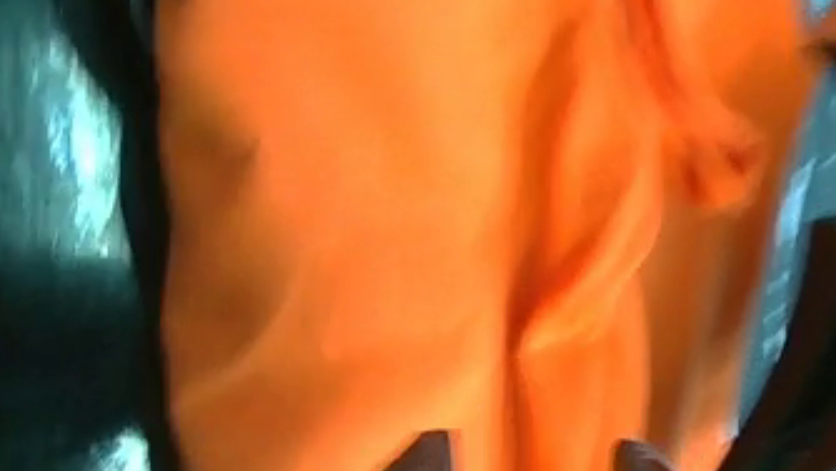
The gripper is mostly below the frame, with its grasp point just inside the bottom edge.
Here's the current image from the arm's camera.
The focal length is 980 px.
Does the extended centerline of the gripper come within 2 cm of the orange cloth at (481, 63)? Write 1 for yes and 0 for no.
0
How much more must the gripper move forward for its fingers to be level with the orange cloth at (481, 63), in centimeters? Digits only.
5.6
